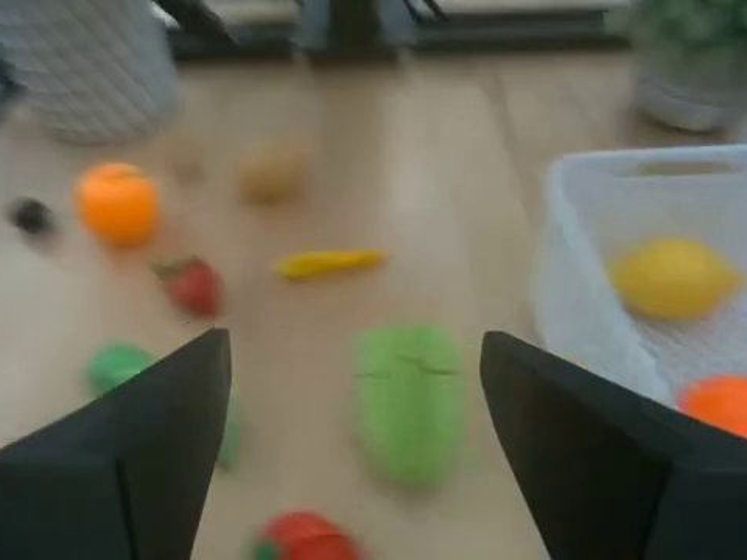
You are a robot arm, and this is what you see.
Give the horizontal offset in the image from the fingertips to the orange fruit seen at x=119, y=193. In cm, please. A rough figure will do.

About 14 cm to the left.

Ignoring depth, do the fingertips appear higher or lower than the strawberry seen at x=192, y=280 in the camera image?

In the camera image, the fingertips appear lower than the strawberry seen at x=192, y=280.

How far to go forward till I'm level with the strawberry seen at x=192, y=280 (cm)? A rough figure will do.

Something like 18 cm.

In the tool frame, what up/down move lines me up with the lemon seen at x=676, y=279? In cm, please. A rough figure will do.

The up/down offset of the lemon seen at x=676, y=279 from the tool axis, in the end effector's frame, is 4 cm down.

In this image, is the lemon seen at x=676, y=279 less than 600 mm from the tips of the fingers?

yes

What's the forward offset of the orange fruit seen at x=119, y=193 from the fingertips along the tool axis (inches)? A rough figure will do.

I'd say 9 in.

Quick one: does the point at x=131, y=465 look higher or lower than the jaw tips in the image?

In the image, the point at x=131, y=465 appears lower than the jaw tips.

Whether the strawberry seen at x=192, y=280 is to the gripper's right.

no

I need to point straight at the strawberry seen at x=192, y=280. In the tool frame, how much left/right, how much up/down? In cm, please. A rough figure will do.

Go 8 cm to the left and 5 cm down.

